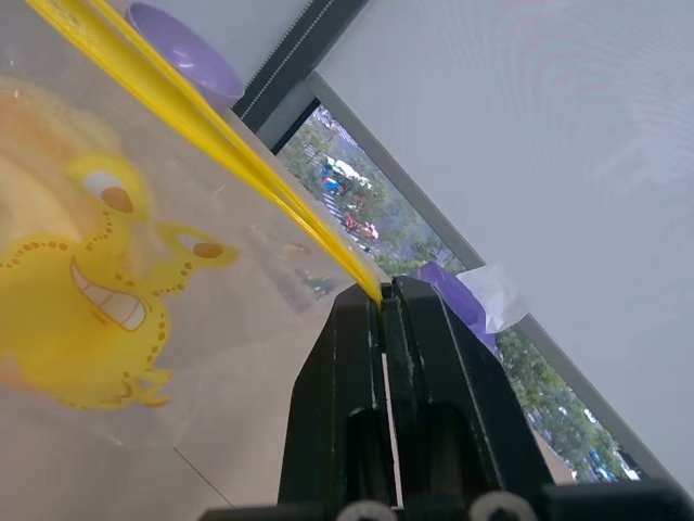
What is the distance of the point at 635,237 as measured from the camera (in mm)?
601

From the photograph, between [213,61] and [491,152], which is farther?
[491,152]

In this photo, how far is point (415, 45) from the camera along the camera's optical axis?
679 mm

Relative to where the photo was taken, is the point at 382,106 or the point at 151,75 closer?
the point at 151,75

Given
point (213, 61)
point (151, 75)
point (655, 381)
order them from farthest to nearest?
point (655, 381)
point (213, 61)
point (151, 75)

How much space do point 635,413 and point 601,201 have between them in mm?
336

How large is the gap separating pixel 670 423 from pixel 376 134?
64.1cm

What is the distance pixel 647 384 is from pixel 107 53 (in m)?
0.776

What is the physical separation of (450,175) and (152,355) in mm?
607

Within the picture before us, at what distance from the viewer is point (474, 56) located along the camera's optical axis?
2.136ft

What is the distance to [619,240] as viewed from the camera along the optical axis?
61.0 centimetres

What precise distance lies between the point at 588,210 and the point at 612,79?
18.3 centimetres

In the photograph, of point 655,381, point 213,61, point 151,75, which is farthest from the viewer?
point 655,381

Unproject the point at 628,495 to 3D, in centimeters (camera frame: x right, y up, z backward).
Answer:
(3.2, -2.6, -4.7)

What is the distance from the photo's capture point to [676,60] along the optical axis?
0.555m

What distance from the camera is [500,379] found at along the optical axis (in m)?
0.066

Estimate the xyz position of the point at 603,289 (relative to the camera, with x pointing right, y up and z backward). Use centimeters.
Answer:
(39.1, -4.5, -62.8)

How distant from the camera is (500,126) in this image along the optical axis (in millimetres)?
657

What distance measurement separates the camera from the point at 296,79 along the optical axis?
704 millimetres

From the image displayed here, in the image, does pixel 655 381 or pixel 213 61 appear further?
pixel 655 381

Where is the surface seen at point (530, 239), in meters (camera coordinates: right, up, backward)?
(0.295, 0.031, -0.660)

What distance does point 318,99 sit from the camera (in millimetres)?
752

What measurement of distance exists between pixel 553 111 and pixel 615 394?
1.460 feet
